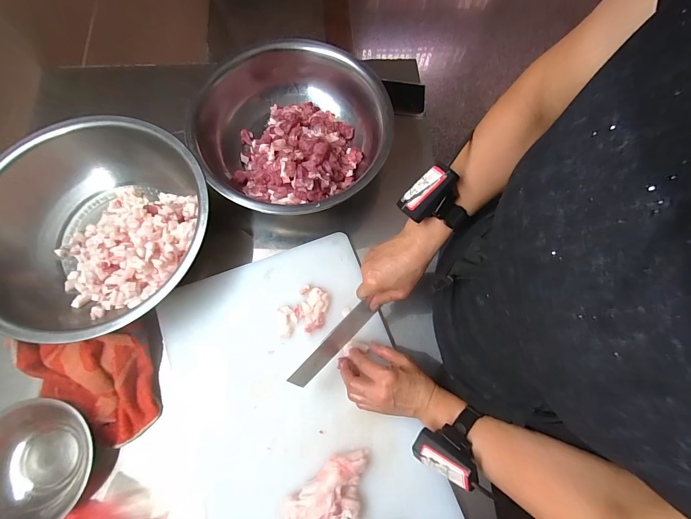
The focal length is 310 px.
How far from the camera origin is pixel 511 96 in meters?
0.338

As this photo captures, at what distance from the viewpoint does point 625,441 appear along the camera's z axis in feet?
0.546

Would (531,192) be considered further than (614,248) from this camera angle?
Yes

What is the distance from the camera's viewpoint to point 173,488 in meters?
0.453

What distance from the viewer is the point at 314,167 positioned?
514mm

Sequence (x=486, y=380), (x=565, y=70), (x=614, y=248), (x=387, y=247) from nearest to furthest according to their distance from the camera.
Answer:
(x=614, y=248) → (x=565, y=70) → (x=486, y=380) → (x=387, y=247)

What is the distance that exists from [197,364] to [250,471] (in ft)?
0.574

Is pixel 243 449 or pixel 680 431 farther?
pixel 243 449

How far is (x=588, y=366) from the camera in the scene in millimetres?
173

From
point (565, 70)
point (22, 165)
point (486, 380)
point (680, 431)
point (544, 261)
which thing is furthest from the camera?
point (22, 165)

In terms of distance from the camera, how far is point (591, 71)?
0.256m

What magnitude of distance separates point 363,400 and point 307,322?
0.476ft

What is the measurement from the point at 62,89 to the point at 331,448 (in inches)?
34.13

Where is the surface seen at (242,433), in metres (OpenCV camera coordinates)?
(-0.151, 0.256, 0.457)

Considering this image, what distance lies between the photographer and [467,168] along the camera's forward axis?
0.366 m

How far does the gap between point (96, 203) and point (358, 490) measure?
64.6cm

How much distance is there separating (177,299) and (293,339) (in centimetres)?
20.1

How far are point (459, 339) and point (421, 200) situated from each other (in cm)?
17.2

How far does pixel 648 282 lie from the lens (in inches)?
6.04

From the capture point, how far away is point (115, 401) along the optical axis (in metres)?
0.455

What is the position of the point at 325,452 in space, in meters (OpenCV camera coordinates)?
(-0.029, 0.281, 0.452)

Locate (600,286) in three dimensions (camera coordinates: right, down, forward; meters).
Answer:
(0.145, 0.015, 0.176)
